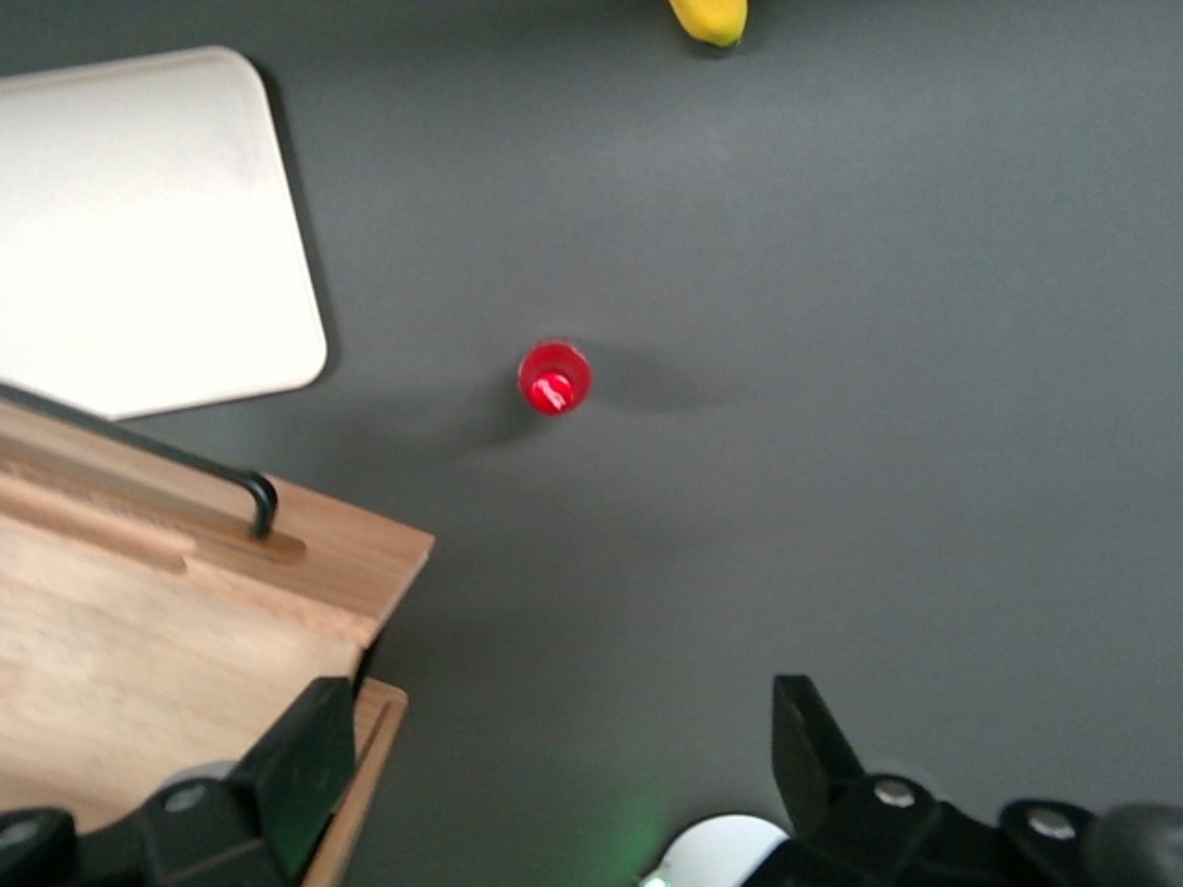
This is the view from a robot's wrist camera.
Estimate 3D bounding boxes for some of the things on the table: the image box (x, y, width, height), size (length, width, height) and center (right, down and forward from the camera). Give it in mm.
red bottle: [518, 340, 74, 76], [49, 38, 183], [-27, -56, 535] mm

